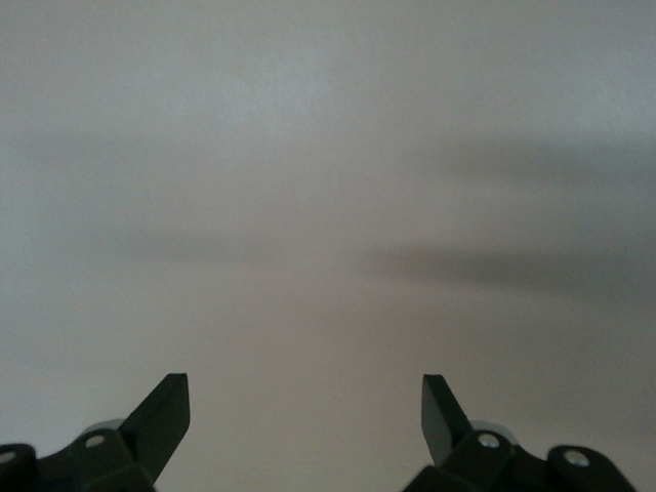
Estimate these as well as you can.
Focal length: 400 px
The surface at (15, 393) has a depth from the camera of 0.51 m.
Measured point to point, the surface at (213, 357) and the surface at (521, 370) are 0.32 m apart.
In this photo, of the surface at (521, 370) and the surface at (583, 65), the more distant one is the surface at (521, 370).
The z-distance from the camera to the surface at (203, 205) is 0.39 m.
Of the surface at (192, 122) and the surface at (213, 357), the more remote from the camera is the surface at (213, 357).
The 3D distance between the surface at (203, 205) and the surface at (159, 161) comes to 0.06 m.
